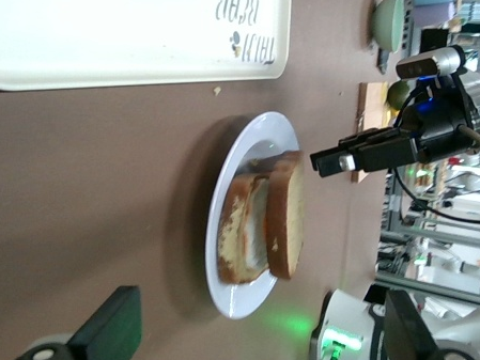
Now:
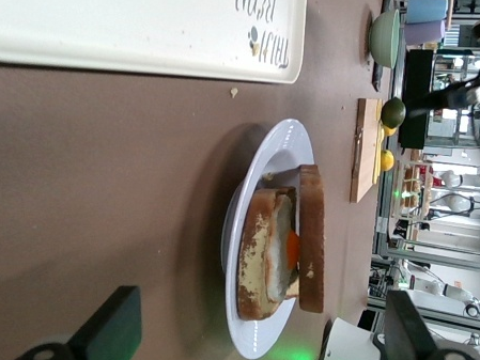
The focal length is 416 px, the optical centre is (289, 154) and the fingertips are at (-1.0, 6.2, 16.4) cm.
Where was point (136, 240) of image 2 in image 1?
[126, 219]
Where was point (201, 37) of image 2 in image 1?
[182, 48]
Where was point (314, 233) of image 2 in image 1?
[277, 213]
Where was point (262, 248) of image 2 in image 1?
[238, 225]
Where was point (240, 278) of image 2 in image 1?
[219, 250]
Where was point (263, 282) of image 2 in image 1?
[240, 253]
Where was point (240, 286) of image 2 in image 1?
[219, 257]
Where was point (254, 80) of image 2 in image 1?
[237, 79]
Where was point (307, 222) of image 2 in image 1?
[272, 204]
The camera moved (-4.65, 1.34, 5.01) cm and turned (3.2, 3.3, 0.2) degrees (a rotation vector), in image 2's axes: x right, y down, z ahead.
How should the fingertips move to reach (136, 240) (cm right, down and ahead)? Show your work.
Match in image 1: (126, 219)
Lens distortion: small
Corrected for the turn = (126, 219) rotated by (-3.2, -3.3, -0.2) degrees = (96, 246)
Parallax in x = 96 − 136 = -40 px
Pixels from centre = 96 − 289 = -193 px
Depth = (focal length × move right − pixels from centre × move ahead) / parallax = (416 × (-4.65) − (-193) × 5.01) / (-40) = (-1934.4 − (-966.93)) / (-40) = -967.47 / (-40) = 24.2 cm
Right of the camera ≈ -9.0 cm
Down from the camera ≈ 5.1 cm
From the fingertips = (right, down, depth) − fingertips = (-9.0, 5.1, 24.2) − (-1.0, 6.2, 16.4) = (-8.0, -1.1, 7.8) cm
Would the fingertips close on that exact spot? no
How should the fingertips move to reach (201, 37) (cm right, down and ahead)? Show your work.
Match in image 1: (182, 48)
Lens distortion: small
Corrected for the turn = (182, 48) rotated by (-3.2, -3.3, -0.2) degrees = (157, 71)
Parallax in x = 157 − 201 = -44 px
Pixels from centre = 157 − 289 = -132 px
Depth = (focal length × move right − pixels from centre × move ahead) / parallax = (416 × (-4.65) − (-132) × 5.01) / (-44) = (-1934.4 − (-661.32)) / (-44) = -1273.08 / (-44) = 28.9 cm
Right of the camera = (x − centre x) × depth / focal length = (201 − 289) × 28.9 / 416 = -6.1 cm
Down from the camera = (y − centre y) × depth / focal length = (37 − 154) × 28.9 / 416 = -8.1 cm
From the fingertips = (right, down, depth) − fingertips = (-6.1, -8.1, 28.9) − (-1.0, 6.2, 16.4) = (-5.1, -14.3, 12.5) cm
Would the fingertips close on that exact spot? no
